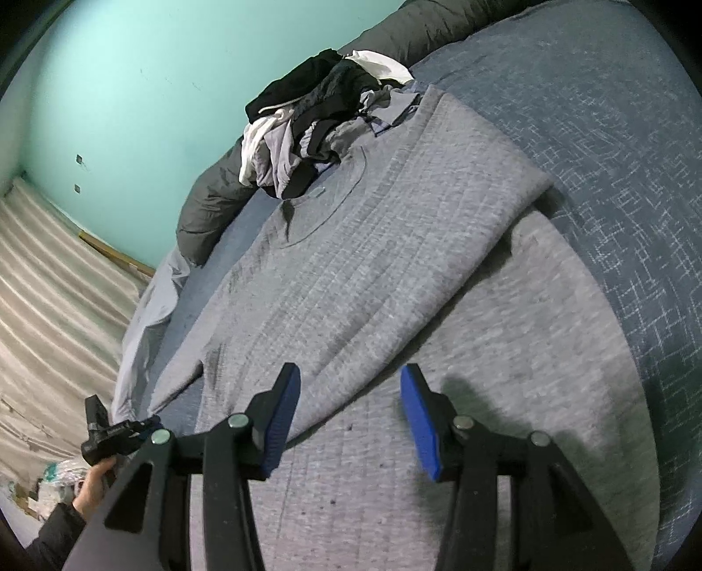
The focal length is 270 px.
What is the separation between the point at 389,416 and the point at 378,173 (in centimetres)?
24.7

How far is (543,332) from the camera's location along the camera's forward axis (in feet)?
0.336

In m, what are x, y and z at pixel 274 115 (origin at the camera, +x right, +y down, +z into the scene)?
(-0.167, -0.403, 0.469)

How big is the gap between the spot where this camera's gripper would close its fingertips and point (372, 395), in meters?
0.039

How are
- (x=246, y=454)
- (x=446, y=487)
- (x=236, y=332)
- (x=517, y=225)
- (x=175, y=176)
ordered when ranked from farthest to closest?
1. (x=175, y=176)
2. (x=236, y=332)
3. (x=517, y=225)
4. (x=446, y=487)
5. (x=246, y=454)

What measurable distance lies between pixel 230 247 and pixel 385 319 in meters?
0.676

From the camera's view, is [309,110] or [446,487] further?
[309,110]

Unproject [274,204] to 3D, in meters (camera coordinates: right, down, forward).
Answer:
(-0.182, -0.229, 0.589)

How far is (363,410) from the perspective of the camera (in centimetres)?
15.8

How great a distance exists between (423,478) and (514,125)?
281 millimetres

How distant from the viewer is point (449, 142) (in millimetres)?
192

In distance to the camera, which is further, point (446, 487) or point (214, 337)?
point (214, 337)

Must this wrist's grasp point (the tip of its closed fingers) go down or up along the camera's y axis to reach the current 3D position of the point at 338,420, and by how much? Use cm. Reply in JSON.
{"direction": "down", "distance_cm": 4.3}

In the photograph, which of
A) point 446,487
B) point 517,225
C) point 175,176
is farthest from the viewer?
point 175,176

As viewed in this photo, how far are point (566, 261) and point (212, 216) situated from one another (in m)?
0.999

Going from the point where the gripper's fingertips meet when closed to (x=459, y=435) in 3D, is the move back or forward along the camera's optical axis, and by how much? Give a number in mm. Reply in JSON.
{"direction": "back", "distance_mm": 59}

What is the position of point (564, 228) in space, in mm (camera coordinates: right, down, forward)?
(126, -43, 120)

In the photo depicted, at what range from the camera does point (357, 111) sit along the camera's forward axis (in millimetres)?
390

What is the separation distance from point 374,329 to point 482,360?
0.073 metres

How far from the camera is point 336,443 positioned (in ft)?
0.521

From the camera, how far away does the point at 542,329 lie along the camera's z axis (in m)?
0.104

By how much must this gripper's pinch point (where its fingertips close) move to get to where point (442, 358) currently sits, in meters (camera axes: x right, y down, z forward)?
(0.048, -0.006, 0.010)

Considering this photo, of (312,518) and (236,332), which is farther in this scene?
(236,332)

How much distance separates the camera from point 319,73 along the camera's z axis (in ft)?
1.328

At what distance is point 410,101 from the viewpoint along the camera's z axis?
330mm

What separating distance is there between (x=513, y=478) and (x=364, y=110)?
499mm

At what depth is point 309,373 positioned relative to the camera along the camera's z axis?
0.648 ft
